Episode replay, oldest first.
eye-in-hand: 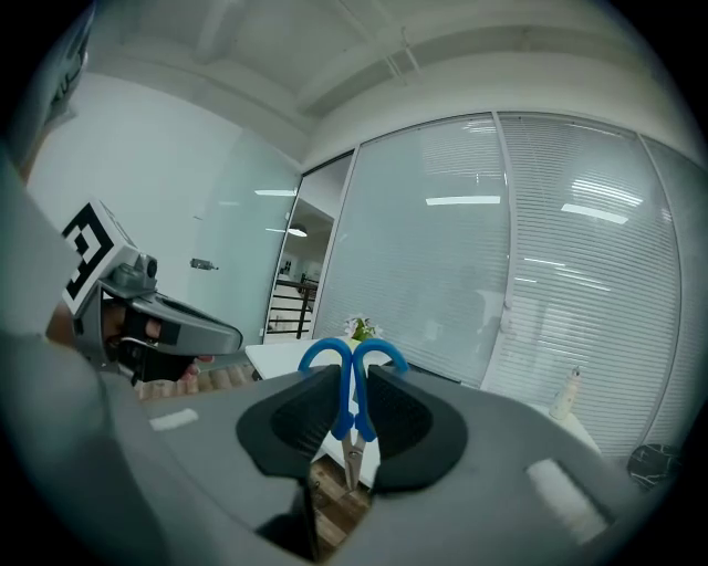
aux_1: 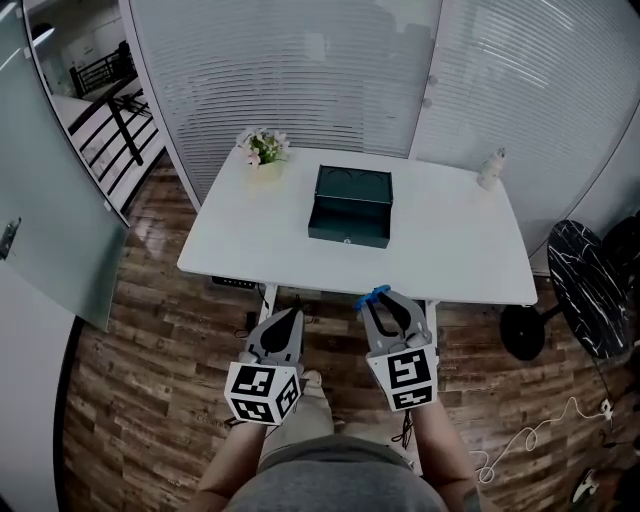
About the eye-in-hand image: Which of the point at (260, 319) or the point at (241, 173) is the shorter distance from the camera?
The point at (241, 173)
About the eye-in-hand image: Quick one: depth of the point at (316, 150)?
About 1.76 m
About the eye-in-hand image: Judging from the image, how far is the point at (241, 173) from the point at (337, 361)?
About 1.82 m
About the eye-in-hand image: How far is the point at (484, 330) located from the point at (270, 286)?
About 1.99 m
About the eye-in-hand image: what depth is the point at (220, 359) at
About 1.41 m
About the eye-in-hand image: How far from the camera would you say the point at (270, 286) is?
About 1.84 m
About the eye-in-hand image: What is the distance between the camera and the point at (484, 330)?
About 0.60 m
